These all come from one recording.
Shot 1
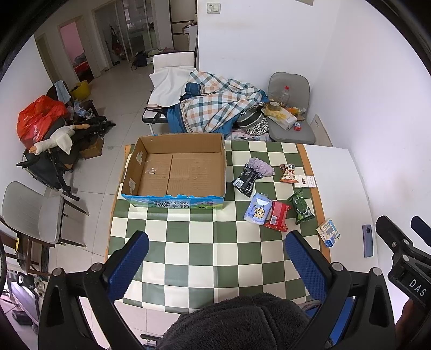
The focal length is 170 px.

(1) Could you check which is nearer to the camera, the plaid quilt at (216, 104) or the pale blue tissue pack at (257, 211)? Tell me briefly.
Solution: Should be the pale blue tissue pack.
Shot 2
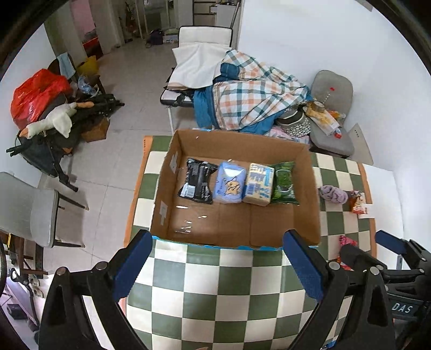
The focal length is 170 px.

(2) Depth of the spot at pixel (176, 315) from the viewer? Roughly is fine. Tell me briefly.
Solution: Estimated at 294mm.
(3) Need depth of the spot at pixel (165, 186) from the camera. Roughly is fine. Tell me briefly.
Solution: Around 346mm.
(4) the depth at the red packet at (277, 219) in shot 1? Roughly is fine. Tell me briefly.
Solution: It's about 515mm away.
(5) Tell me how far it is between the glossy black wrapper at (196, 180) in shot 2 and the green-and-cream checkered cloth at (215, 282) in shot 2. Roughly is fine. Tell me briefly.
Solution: Looks like 250mm.
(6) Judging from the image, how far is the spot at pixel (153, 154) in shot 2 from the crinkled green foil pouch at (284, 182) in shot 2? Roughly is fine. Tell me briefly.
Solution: Just about 371mm.
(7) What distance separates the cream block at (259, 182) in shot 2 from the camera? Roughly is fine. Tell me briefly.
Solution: 378mm.
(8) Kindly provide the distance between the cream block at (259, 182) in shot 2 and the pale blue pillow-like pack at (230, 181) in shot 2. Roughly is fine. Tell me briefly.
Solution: Approximately 69mm.
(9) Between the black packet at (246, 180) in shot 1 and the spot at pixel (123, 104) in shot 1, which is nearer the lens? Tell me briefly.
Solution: the black packet at (246, 180) in shot 1
